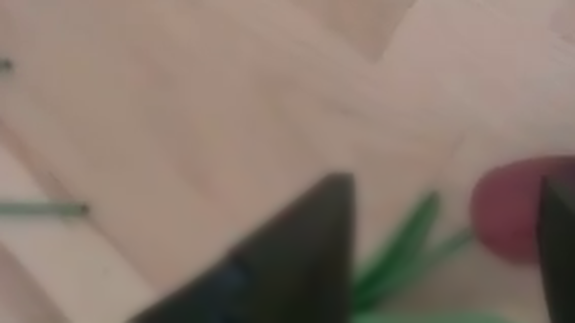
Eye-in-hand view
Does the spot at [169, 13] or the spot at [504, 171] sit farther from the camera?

the spot at [169, 13]

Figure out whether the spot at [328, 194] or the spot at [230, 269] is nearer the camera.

the spot at [230, 269]

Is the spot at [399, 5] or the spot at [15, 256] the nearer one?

the spot at [399, 5]

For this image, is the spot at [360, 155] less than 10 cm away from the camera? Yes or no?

no

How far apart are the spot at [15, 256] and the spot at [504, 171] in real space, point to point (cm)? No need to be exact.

approx. 26 cm

